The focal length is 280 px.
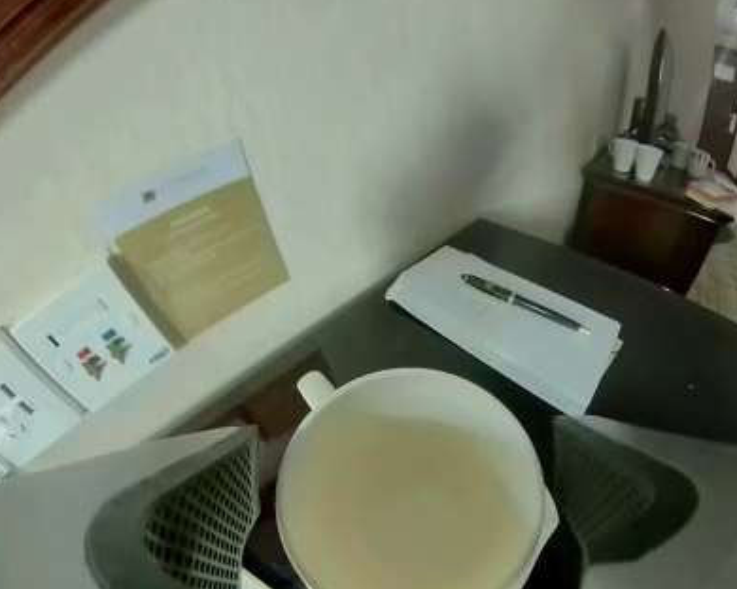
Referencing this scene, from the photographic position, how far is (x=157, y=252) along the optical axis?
0.564ft

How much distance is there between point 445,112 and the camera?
276 millimetres

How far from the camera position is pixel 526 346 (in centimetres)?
21.4

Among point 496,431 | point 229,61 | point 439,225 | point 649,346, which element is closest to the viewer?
point 496,431

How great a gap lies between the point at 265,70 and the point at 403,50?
5.29 inches

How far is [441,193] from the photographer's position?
33.1 cm

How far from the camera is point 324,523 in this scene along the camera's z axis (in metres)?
0.089

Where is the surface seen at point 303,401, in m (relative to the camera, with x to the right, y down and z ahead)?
(-0.053, 0.085, 0.221)

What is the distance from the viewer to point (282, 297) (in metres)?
0.253

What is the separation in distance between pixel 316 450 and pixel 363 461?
0.018m

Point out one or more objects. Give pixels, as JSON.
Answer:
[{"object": "wall sockets", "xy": [25, 384]}, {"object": "cup", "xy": [409, 497]}]

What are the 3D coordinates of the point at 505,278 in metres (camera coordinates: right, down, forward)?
(0.144, -0.017, 0.280)

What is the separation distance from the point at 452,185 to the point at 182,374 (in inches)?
13.91

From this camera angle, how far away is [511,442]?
9.0 centimetres

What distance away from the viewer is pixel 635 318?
209mm

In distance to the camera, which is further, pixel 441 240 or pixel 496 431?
pixel 441 240

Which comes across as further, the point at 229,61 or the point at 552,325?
the point at 552,325

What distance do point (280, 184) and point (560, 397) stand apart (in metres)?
0.265
